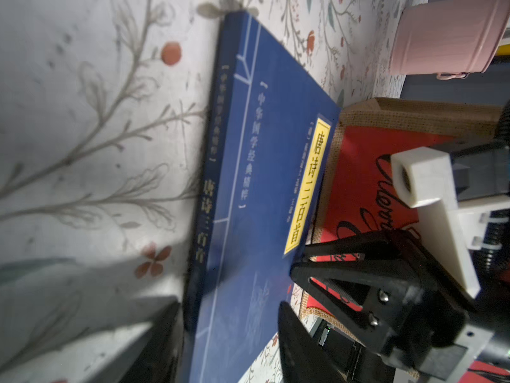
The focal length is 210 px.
Input: Does the yellow title label seen at (323, 128) fail to be nearer the camera than the blue book seen at (274, 115)?
Output: Yes.
Input: Suppose the yellow title label seen at (323, 128) and the blue book seen at (274, 115) traded spots. Would the yellow title label seen at (323, 128) then be farther from the camera than the blue book seen at (274, 115)?
Output: No.
